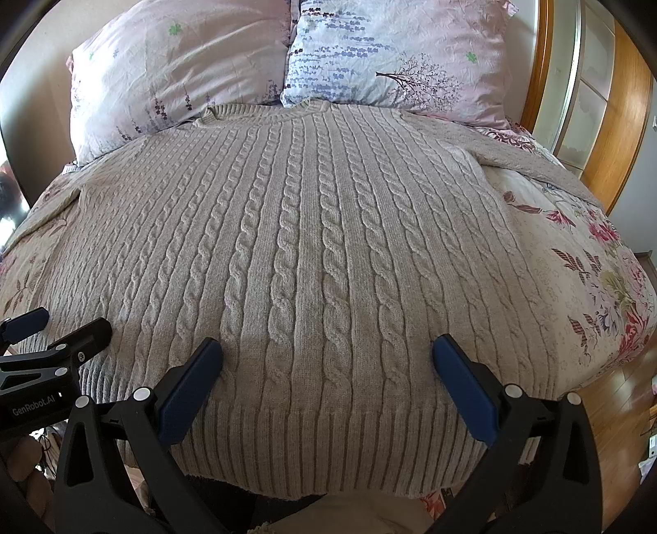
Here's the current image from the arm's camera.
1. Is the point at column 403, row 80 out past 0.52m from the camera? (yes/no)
no
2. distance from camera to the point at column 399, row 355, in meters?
0.099m from the camera.
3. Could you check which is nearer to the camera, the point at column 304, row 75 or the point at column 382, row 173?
I'd say the point at column 382, row 173.
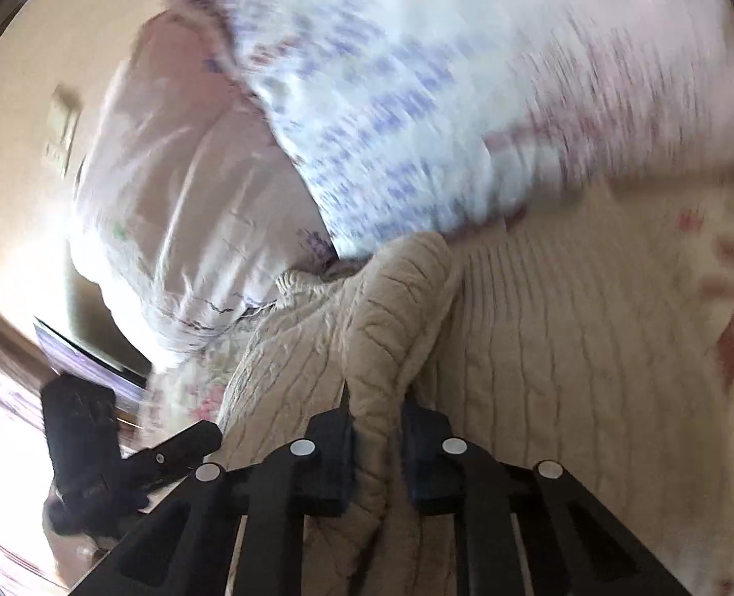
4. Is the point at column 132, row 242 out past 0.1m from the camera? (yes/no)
yes
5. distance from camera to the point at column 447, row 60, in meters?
0.118m from the camera.
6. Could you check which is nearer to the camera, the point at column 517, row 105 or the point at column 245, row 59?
I'd say the point at column 517, row 105.
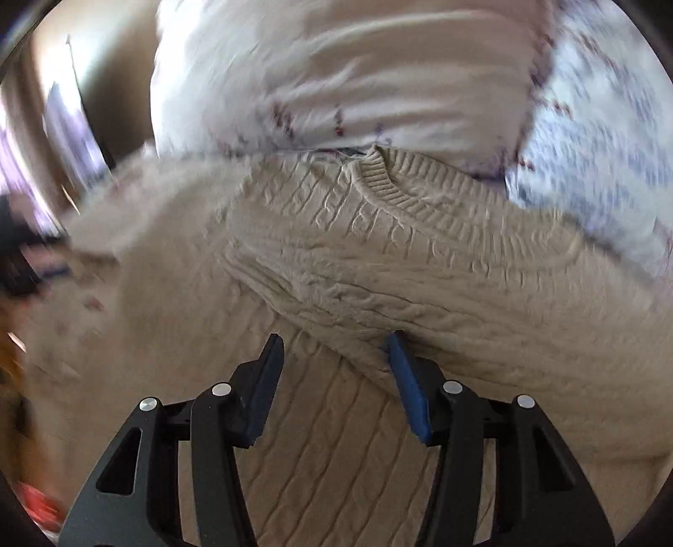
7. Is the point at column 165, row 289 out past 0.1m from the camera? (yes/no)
yes
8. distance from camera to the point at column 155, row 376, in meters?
0.112m from the camera.
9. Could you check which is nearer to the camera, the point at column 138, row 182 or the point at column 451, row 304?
I'd say the point at column 451, row 304.
